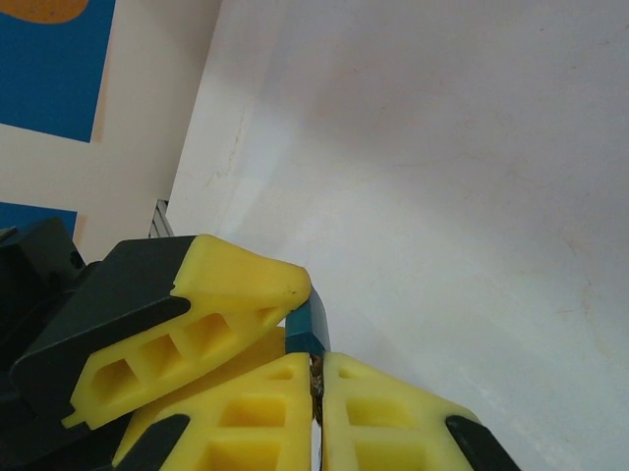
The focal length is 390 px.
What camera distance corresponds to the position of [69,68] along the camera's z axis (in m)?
0.55

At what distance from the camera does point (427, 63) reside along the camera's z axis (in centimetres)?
23.7

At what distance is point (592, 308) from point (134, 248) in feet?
0.57

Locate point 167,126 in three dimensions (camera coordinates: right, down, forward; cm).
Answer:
(-24.3, -18.4, 64.4)

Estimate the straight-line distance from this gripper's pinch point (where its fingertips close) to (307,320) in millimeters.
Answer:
14

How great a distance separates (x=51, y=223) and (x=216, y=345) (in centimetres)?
7.8

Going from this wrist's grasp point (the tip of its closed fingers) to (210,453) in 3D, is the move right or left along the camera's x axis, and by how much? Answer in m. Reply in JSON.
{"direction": "left", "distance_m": 0.017}

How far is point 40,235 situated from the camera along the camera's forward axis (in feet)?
0.41

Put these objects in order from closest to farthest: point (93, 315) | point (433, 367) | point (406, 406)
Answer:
point (406, 406), point (93, 315), point (433, 367)

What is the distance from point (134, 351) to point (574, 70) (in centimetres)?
20.3

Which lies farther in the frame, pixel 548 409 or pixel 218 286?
pixel 548 409

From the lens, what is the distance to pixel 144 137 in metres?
0.64

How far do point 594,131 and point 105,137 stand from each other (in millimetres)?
644

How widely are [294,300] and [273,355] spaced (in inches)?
0.93

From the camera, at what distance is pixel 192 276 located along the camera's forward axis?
9.7 centimetres

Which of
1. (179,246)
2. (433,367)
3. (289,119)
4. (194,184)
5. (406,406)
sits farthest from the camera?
(194,184)

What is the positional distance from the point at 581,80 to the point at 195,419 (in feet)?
0.65

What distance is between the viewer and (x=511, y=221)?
184 millimetres

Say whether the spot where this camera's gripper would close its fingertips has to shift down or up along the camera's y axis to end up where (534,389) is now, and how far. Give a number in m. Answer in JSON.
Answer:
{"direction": "down", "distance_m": 0.034}

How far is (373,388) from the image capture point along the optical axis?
7.3 centimetres

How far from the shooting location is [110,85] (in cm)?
58.0

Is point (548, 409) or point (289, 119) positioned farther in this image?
point (289, 119)

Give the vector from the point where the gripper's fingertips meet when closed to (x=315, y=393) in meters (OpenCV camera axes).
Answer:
(-0.001, -0.003, -0.021)

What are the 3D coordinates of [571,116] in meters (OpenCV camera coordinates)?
(0.114, -0.053, 0.168)

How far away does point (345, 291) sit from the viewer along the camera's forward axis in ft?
0.90

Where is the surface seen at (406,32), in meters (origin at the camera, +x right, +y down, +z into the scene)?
(0.062, -0.135, 0.255)

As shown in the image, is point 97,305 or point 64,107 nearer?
point 97,305
